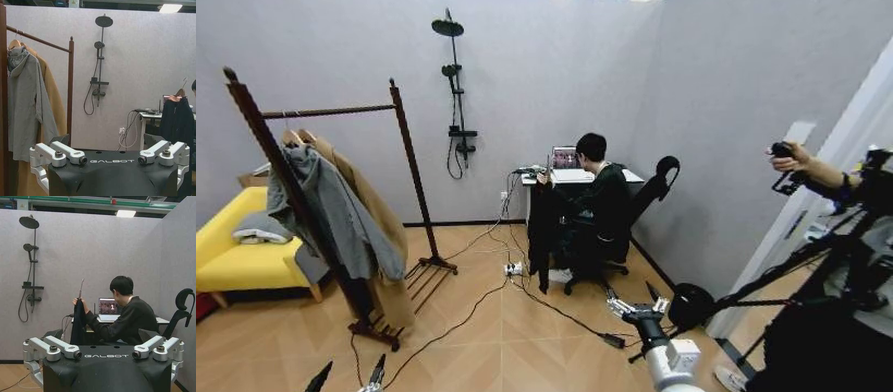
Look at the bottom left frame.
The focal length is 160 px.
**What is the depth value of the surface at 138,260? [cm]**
about 237.2 cm

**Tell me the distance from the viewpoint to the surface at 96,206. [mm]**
about 3928 mm

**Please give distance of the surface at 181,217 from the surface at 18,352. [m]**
about 2.798 m

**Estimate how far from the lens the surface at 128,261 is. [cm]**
about 235.9 cm

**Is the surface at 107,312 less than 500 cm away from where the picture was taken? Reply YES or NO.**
YES

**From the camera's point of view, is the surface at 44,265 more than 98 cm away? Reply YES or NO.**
YES

